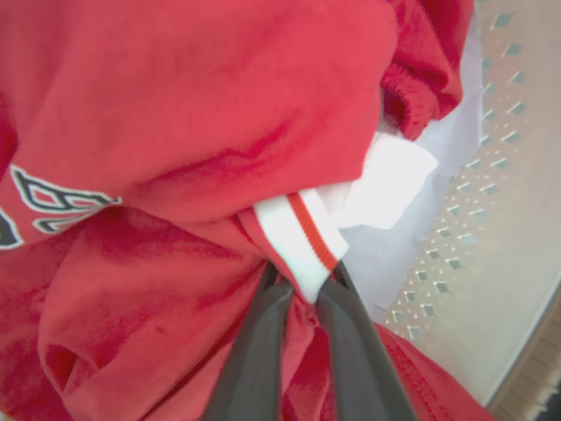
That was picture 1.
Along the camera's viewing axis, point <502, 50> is 0.111 m out.
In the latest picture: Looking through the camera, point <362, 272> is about 0.155 m away.
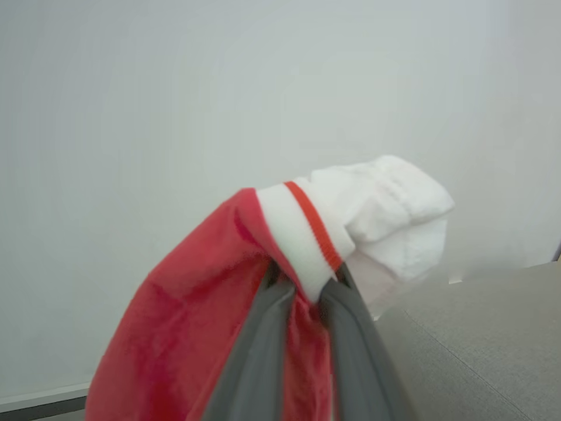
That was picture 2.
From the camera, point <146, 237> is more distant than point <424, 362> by 0.083 m.
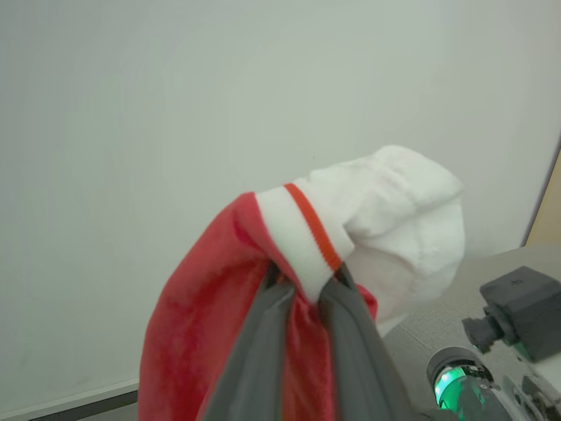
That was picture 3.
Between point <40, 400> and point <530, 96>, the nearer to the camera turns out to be point <40, 400>.
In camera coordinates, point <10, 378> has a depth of 0.525 m.
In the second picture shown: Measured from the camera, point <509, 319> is 0.470 m away.
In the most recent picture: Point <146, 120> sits 0.522 m from the camera.
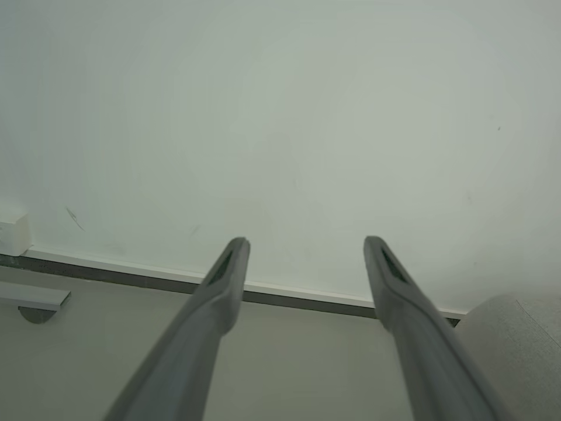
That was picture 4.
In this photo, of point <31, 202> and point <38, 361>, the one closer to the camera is point <38, 361>.
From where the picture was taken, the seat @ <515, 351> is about 0.434 m away.
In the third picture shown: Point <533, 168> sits 1.170 m from the camera.
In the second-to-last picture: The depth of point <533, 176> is 1.161 m.
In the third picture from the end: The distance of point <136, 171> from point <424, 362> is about 0.584 m.
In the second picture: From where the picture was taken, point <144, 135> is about 0.480 m away.
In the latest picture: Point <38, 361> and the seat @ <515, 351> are 0.864 m apart.
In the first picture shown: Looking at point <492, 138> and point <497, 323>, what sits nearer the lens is point <497, 323>.
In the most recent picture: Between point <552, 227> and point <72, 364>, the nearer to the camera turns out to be point <72, 364>.
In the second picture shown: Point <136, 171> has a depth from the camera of 0.492 m.
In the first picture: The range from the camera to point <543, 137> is 0.099 m.
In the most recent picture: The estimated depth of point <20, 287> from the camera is 0.574 m.
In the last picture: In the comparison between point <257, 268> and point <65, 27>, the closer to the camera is point <65, 27>.
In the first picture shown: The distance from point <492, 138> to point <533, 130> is 0.019 m.
